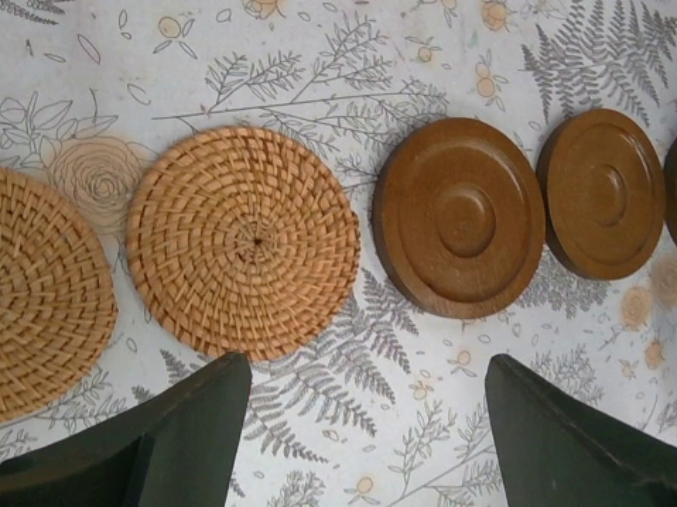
measured depth of the spot at (616, 490): 7 cm
range the spot at (546, 38) to the spot at (616, 490): 33 cm
distance camera to the spot at (672, 140): 38 cm
